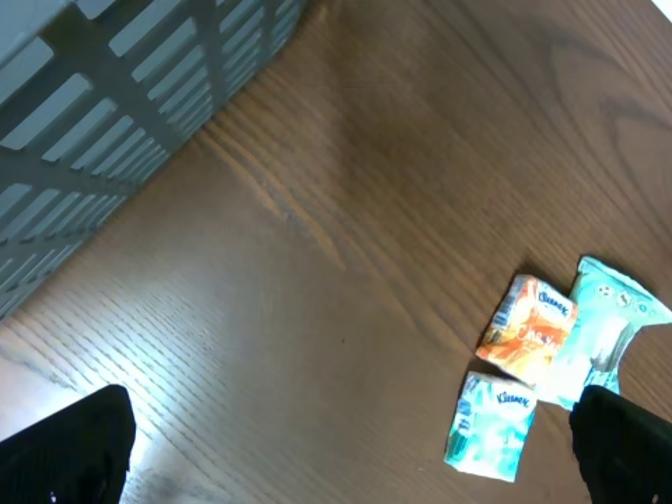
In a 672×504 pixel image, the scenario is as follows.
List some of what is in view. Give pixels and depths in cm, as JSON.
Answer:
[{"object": "grey basket", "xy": [65, 140], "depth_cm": 14.3}]

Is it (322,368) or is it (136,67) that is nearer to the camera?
(136,67)

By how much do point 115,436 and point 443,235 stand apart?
301 mm

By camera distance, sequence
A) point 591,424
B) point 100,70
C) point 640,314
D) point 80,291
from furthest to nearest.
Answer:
point 640,314, point 80,291, point 100,70, point 591,424

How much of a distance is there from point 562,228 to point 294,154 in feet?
0.753

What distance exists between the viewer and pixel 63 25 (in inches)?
3.83

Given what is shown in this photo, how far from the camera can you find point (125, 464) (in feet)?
0.321

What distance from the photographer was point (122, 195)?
26.6 centimetres

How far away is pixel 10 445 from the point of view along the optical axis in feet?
0.232

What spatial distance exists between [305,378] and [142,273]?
141 mm

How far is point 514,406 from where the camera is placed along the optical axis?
33.6 centimetres

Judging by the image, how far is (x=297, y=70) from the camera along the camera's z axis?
0.339 meters

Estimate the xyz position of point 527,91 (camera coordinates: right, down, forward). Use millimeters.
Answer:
(158, -132, 368)

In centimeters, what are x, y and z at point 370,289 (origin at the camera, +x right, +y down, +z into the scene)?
(2.7, 2.9, 35.1)

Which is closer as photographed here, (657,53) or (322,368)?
(322,368)

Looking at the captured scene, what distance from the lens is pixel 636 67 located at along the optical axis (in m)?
0.384

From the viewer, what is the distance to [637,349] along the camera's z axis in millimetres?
389

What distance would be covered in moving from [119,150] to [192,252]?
14.4cm
